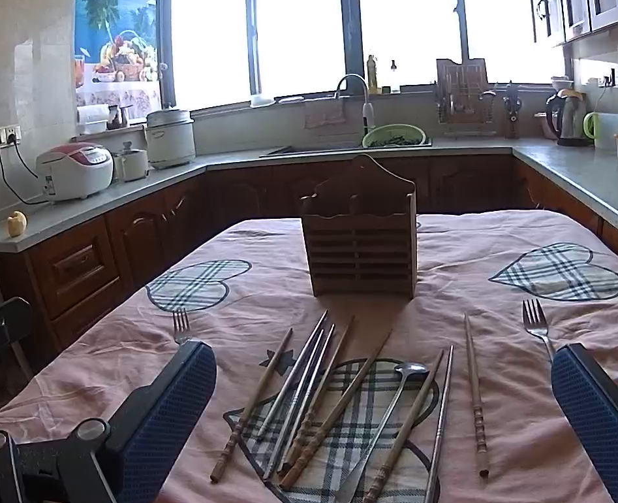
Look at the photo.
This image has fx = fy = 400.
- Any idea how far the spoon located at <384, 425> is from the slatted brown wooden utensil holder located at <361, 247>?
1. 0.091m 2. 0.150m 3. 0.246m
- 3. 0.246m
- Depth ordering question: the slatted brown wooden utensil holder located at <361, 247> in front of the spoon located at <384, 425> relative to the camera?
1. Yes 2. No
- 2. No
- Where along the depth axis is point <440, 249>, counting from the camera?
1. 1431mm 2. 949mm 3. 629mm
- 3. 629mm
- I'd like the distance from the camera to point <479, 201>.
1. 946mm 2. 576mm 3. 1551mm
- 3. 1551mm
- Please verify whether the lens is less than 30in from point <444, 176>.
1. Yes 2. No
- 2. No
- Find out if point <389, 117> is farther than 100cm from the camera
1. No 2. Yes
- 2. Yes
